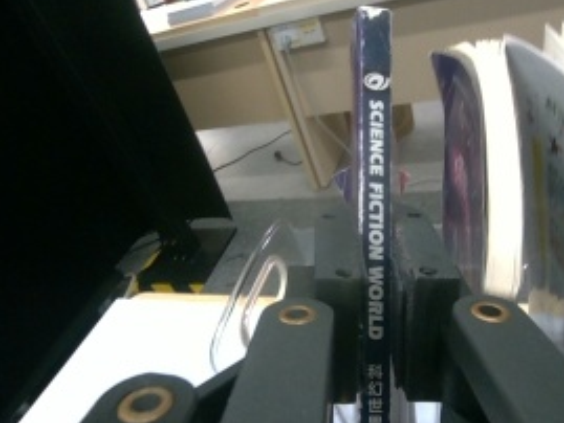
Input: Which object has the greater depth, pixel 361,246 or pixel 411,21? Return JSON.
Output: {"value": "pixel 411,21"}
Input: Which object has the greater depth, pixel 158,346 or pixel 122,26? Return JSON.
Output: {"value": "pixel 122,26"}
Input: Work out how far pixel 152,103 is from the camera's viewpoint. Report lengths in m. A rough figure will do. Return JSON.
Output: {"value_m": 1.4}
